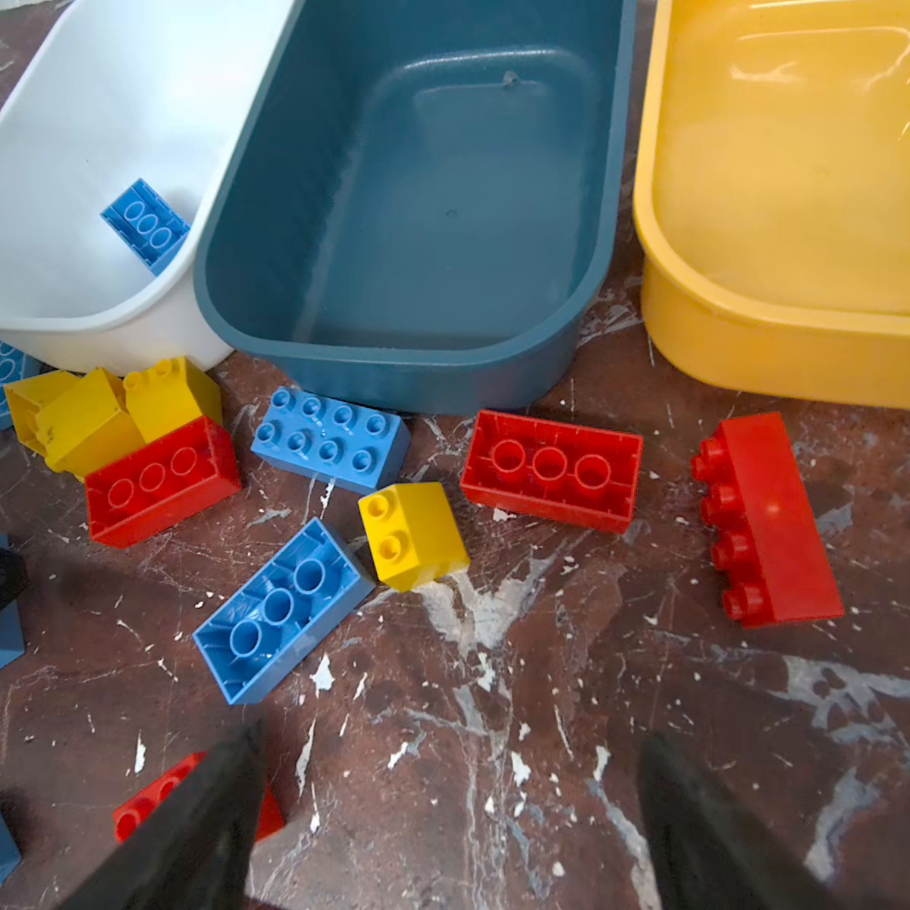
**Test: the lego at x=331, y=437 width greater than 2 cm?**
Yes

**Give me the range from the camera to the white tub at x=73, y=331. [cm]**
About 22.0 cm

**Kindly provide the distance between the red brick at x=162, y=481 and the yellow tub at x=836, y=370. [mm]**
About 267 mm

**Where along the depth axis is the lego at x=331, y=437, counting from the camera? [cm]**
About 22.5 cm

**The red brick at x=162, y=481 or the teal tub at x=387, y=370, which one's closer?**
The teal tub

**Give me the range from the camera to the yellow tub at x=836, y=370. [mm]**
About 171 mm

